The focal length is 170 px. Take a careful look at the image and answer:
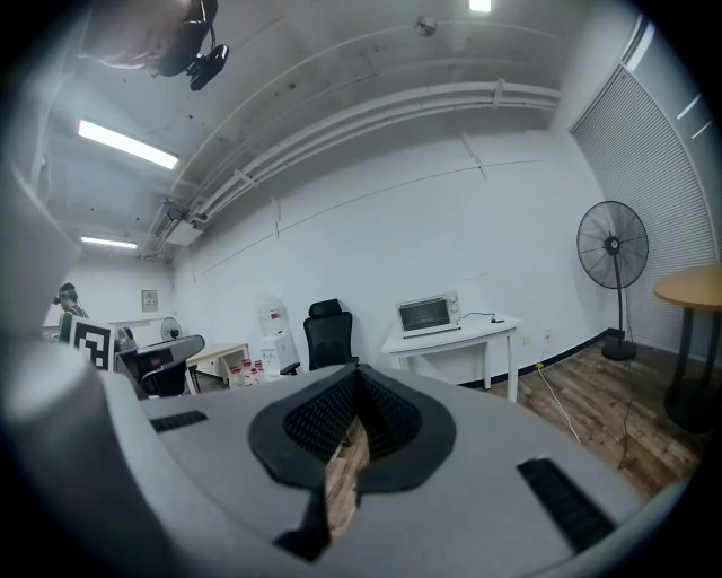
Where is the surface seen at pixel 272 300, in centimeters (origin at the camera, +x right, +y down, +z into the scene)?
(-100.3, 21.2, 183.0)

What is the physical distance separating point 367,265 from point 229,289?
223.3cm

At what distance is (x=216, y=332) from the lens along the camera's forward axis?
7.932 feet

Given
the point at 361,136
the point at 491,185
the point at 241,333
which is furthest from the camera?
the point at 241,333

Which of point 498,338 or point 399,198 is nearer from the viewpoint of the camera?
point 498,338

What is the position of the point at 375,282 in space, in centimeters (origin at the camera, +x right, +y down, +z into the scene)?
(15.3, 0.2, 162.8)

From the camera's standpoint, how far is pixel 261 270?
6.835 feet

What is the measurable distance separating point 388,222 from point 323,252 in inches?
29.83

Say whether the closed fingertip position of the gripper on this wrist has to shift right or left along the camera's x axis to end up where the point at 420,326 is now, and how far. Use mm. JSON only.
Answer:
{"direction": "right", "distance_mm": 414}

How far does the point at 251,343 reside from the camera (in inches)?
83.22

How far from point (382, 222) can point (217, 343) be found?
10.982ft

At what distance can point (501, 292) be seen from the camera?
1271 millimetres

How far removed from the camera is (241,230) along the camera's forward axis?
2.278 metres

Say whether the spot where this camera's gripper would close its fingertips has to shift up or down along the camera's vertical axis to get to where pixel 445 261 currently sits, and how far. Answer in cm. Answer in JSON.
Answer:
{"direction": "up", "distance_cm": 24.6}

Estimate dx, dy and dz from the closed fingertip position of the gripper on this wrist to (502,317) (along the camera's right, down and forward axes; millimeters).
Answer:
(996, 191, 848)

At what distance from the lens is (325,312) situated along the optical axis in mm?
1685

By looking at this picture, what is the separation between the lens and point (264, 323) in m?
1.752

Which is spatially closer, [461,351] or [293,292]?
[461,351]

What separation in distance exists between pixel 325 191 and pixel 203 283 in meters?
2.922

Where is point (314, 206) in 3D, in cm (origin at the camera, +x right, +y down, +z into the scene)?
(-53.7, -91.1, 188.6)

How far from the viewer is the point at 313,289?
1830 millimetres

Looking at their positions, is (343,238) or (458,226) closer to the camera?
(458,226)

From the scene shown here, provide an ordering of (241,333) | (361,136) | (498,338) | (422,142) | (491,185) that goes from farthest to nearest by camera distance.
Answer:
(241,333)
(361,136)
(422,142)
(491,185)
(498,338)

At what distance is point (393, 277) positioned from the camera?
62.16 inches

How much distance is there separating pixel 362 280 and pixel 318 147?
58.96 inches

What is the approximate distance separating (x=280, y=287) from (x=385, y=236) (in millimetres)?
1371

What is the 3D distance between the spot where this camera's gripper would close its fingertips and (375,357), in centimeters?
166.2
